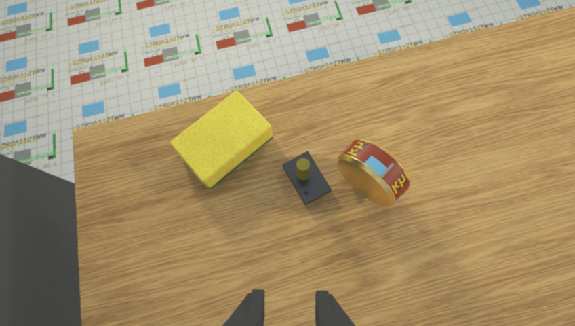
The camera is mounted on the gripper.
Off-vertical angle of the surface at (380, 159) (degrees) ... 89
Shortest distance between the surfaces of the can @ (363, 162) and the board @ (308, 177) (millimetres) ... 21
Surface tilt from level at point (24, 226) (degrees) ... 90
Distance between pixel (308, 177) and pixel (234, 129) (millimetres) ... 113
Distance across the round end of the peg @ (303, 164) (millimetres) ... 16
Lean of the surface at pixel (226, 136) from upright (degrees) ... 90
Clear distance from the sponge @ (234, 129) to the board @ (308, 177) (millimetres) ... 41
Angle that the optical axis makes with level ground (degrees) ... 71
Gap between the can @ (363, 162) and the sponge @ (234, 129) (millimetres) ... 94
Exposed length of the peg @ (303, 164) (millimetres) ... 41
